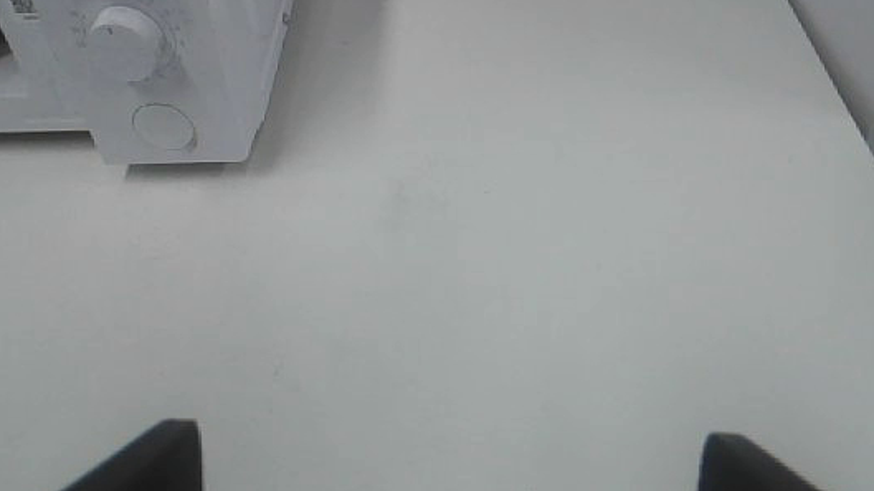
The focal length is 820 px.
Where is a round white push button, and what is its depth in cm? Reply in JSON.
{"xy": [157, 124], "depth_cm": 50.4}
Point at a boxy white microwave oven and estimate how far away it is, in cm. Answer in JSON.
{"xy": [124, 22], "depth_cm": 44.0}
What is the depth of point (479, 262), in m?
0.48
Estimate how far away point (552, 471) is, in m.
0.39
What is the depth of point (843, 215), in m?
0.49
